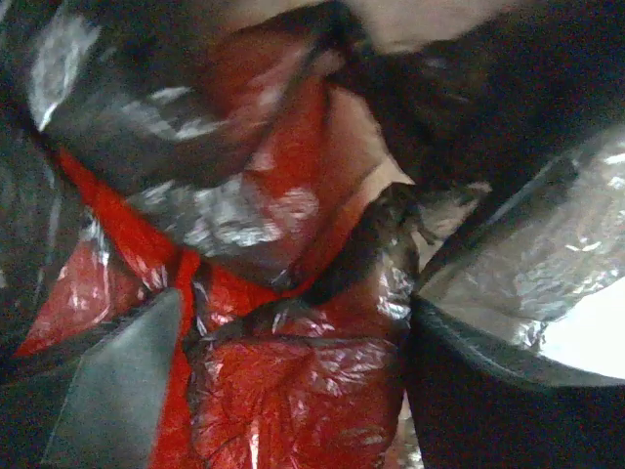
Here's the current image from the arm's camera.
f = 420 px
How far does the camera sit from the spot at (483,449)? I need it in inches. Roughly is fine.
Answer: About 3 in.
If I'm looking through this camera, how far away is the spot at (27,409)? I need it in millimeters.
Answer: About 60 mm.
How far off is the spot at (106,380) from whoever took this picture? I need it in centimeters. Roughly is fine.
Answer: About 9 cm.
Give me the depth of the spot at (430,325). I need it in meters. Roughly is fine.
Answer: About 0.11 m.
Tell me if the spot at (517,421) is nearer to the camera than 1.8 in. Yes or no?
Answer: No.
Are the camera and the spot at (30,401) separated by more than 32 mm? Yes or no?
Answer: Yes.
